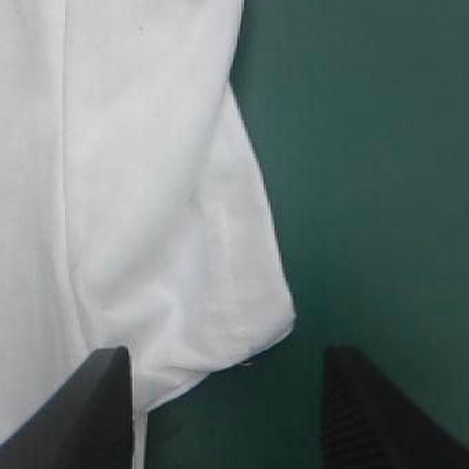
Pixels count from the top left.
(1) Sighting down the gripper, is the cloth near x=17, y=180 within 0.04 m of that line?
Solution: no
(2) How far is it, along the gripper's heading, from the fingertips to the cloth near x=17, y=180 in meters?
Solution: about 0.096 m
